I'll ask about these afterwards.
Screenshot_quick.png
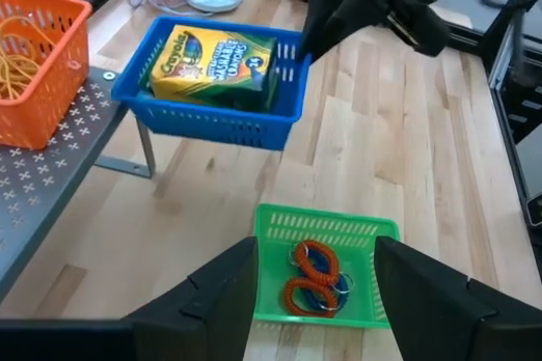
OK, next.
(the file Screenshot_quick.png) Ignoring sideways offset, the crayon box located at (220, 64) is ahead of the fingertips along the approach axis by 21.1 cm.
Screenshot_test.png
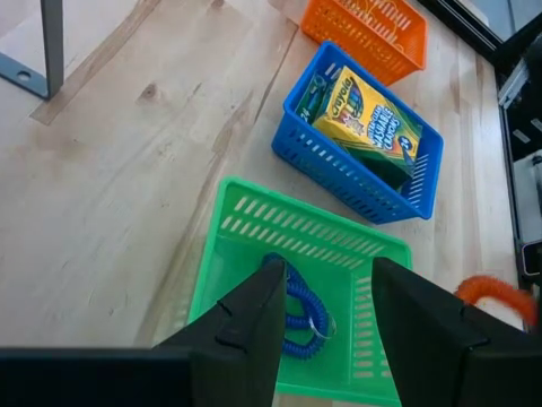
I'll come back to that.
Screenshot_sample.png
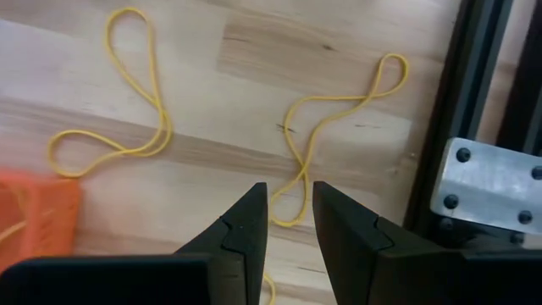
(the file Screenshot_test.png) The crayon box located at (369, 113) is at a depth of 31.7 cm.
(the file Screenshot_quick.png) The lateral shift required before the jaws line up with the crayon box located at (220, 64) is 6.9 cm left.
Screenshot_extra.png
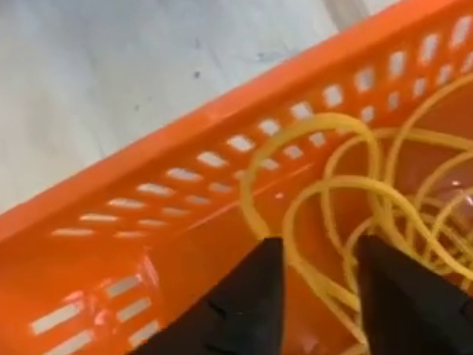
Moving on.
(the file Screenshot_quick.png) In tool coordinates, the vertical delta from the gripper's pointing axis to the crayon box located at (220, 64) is 5.8 cm up.
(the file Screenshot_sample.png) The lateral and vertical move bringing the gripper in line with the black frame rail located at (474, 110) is 12.3 cm right and 1.9 cm up.
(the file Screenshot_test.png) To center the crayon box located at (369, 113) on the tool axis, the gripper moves 5.0 cm right and 2.3 cm up.
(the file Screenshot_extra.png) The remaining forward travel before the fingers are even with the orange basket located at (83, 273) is 0.5 cm.
